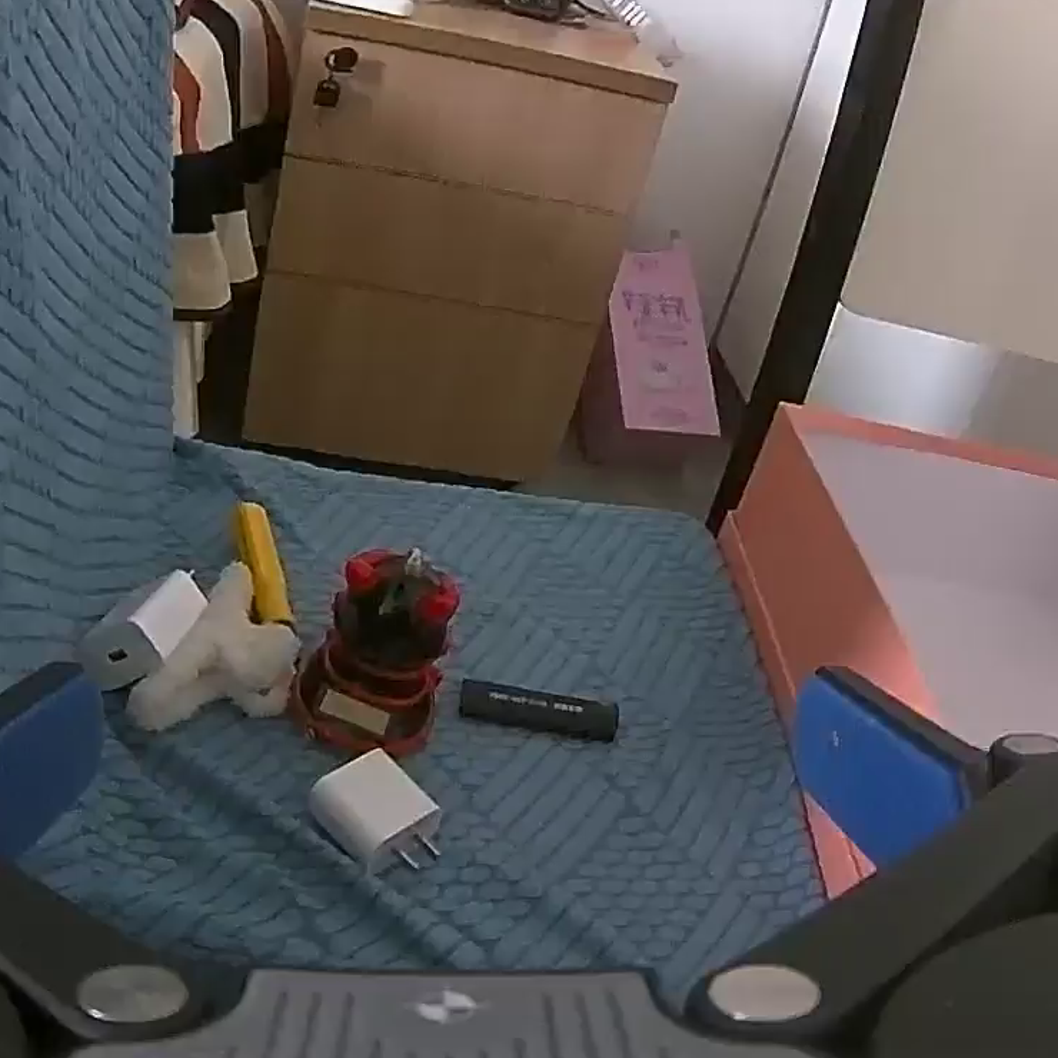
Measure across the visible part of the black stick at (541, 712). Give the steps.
Actual size ≈ 8.5 cm
Edge pixels: (459, 698), (618, 725)
Apparent size = sqrt((618 - 459)^2 + (725 - 698)^2) = 161 px
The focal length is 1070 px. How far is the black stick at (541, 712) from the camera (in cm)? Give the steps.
Depth = focal length * actual size / apparent size = 1070 * 8.5 / 161 = 56.5 cm
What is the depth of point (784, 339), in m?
0.675
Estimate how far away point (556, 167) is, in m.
1.164
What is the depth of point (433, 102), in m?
1.116
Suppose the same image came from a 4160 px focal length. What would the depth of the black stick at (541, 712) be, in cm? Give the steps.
Depth = focal length * actual size / apparent size = 4160 * 8.5 / 161 = 219.6 cm
